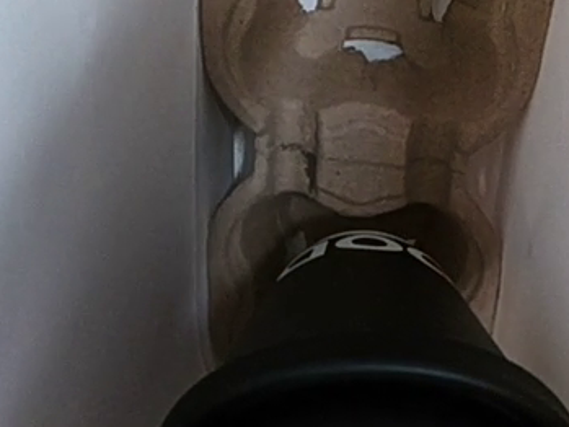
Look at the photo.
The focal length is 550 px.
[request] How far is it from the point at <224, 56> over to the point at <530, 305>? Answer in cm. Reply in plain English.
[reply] Somewhere around 12.3 centimetres.
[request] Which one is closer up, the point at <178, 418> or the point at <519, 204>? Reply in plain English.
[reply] Looks like the point at <178, 418>.
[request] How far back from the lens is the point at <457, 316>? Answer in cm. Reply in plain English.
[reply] Depth: 10.5 centimetres.
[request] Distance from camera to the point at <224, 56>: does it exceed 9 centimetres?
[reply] Yes.
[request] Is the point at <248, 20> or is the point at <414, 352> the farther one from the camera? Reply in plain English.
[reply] I think the point at <248, 20>.
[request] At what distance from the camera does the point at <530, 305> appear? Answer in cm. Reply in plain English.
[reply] I'd say 15.7 centimetres.
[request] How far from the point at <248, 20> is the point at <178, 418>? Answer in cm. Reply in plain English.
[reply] Approximately 12.1 centimetres.
